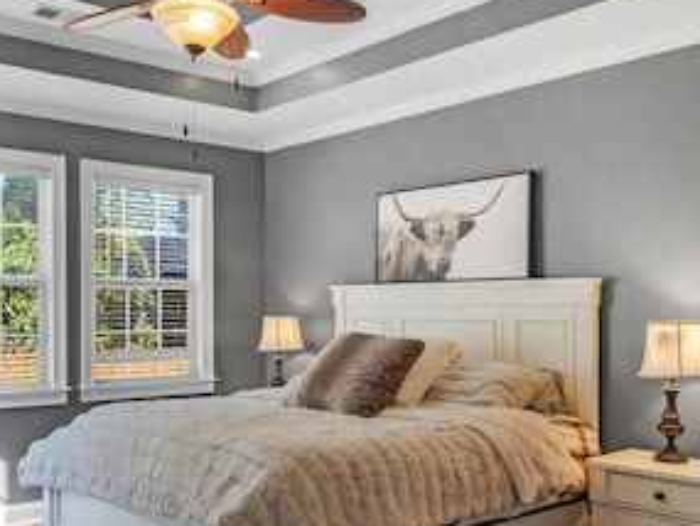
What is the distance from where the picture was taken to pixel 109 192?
5.67 meters

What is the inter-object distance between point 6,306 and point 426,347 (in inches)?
104

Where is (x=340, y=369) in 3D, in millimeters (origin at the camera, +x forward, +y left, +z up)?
(4175, 47, -531)

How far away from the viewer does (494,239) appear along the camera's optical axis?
4.73m

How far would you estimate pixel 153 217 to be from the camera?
5.90 meters

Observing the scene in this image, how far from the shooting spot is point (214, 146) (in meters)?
6.21

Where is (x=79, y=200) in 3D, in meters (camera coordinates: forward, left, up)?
(5.47, 1.71, 0.39)

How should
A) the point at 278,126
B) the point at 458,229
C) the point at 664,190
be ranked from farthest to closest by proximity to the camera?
the point at 278,126 → the point at 458,229 → the point at 664,190

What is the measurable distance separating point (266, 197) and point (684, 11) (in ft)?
11.4

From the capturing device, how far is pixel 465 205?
16.1ft

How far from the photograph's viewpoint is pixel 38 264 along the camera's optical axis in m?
5.33

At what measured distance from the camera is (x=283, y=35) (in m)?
4.74

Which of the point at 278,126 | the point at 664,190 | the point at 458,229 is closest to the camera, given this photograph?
the point at 664,190

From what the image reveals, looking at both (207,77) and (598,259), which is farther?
(207,77)

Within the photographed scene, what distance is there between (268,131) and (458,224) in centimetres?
180

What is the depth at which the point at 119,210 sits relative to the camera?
571 centimetres

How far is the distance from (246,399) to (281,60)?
6.68 feet

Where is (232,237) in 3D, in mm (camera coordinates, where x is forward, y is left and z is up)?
(6271, 858, 179)

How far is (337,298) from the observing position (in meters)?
5.67

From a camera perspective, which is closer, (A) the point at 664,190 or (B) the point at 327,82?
(A) the point at 664,190

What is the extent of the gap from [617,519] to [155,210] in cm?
370

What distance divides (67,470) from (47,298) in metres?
1.68

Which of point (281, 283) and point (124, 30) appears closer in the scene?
point (124, 30)
